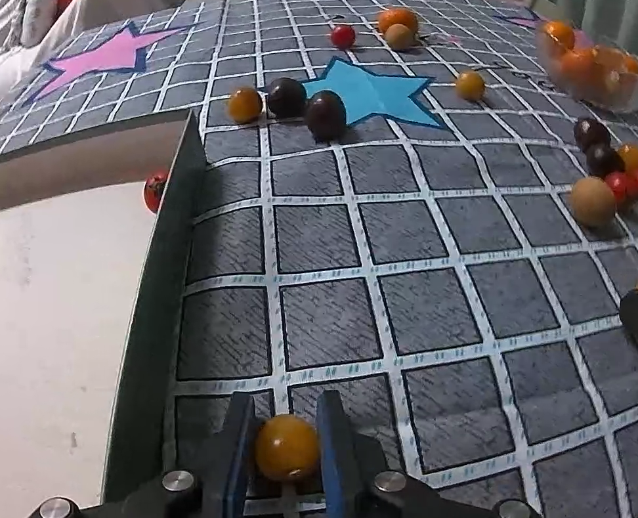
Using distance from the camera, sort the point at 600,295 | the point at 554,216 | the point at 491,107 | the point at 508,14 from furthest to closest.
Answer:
1. the point at 508,14
2. the point at 491,107
3. the point at 554,216
4. the point at 600,295

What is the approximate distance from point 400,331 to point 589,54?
31.7cm

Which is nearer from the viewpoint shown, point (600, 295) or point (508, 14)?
point (600, 295)

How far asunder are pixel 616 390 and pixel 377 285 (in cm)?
11.1

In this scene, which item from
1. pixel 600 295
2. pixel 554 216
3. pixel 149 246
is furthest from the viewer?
pixel 554 216

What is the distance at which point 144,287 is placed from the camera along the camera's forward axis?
11.9cm

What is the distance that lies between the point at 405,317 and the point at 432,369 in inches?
0.91

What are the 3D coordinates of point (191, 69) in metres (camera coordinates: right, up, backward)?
(-0.108, 0.171, -0.319)

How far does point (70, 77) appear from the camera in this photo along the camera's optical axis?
36.1 centimetres

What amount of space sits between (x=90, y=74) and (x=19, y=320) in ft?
1.07

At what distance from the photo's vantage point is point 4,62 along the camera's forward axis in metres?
0.80

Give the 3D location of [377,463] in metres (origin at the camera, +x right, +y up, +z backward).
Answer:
(0.014, -0.047, -0.085)

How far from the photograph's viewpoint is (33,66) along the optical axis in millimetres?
767

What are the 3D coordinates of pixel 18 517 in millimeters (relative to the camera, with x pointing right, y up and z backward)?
(-105, -89, -91)

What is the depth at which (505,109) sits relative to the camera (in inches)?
10.33

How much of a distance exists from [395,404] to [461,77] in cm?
24.2

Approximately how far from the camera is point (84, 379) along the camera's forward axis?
130mm

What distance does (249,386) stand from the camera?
133mm

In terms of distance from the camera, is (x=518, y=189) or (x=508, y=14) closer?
(x=518, y=189)

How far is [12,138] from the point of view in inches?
10.94

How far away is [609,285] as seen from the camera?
0.16m

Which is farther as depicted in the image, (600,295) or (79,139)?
(79,139)
